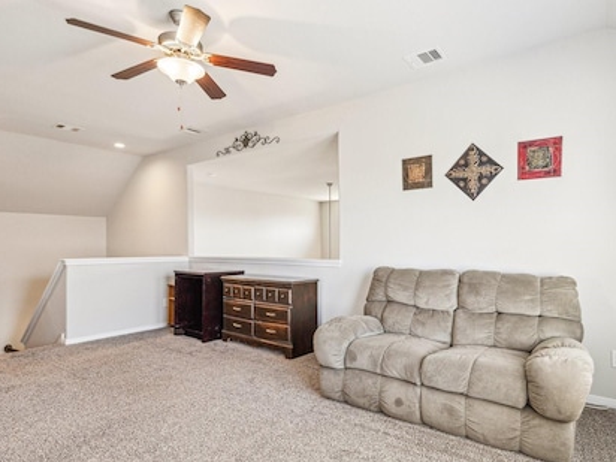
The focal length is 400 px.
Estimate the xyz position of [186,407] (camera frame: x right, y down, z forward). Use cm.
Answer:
(-85, 126, 289)

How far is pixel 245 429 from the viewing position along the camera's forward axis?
250 cm

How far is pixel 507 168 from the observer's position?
10.0ft

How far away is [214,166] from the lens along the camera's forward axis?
5.91 metres

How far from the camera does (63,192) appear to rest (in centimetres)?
693

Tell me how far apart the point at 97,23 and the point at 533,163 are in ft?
10.7

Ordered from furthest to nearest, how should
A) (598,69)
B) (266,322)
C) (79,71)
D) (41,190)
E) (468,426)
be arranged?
(41,190) → (266,322) → (79,71) → (598,69) → (468,426)

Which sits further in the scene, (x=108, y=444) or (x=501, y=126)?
(x=501, y=126)

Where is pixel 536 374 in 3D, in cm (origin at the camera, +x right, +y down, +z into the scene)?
(120, 75, 198)

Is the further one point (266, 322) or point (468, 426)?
point (266, 322)

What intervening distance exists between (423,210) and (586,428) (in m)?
1.99

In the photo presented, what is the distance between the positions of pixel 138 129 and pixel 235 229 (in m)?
2.39

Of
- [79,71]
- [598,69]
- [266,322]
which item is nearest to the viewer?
[598,69]

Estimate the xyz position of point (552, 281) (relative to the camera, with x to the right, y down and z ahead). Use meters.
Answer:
(1.71, 0.36, 2.63)

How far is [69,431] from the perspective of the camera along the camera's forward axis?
2.59 meters

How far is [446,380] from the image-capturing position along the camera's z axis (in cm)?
231

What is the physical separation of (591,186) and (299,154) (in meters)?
3.31

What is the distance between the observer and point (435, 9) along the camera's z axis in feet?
8.22

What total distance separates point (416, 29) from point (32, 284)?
24.7 feet

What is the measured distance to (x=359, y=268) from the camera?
158 inches

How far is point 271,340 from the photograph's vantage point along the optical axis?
14.0 feet

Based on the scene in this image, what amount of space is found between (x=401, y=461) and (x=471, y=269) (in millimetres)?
1659

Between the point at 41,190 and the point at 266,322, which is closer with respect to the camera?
the point at 266,322
